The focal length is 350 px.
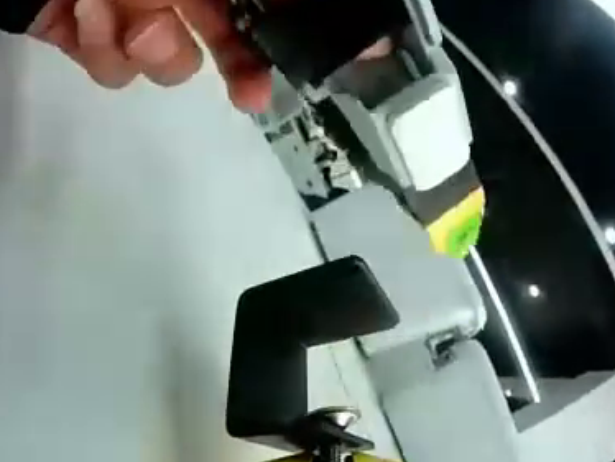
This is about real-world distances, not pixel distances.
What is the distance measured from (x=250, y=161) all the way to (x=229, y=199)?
17.6cm

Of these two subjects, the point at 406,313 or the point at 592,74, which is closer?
the point at 406,313

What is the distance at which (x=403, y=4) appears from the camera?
0.209ft

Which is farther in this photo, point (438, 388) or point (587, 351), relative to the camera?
point (587, 351)

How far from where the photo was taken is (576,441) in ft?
5.900

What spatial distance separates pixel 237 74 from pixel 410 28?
63 millimetres

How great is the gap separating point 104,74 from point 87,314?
0.069m

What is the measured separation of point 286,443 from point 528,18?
3320mm

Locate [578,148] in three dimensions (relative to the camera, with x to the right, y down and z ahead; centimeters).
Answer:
(220.2, -80.1, 219.5)

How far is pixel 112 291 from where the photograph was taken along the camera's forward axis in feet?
0.338

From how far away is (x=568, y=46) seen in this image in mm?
1837

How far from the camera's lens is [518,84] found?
2.613 m

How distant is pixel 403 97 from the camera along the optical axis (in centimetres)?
7.6

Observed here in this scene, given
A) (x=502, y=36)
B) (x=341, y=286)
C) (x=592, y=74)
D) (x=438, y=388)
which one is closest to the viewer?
(x=341, y=286)

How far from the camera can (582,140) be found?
2110 mm

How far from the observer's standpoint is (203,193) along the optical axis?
0.757 feet

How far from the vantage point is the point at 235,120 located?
0.464 metres

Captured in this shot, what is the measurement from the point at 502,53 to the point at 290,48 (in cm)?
356.5

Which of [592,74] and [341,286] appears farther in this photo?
[592,74]

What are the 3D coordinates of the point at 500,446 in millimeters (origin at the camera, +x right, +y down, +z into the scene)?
(383, 419, 511)

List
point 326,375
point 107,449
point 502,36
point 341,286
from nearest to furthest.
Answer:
point 107,449
point 341,286
point 326,375
point 502,36

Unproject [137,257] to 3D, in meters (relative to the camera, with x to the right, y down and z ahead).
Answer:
(-0.068, 0.008, 0.126)

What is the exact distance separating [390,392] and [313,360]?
462 millimetres
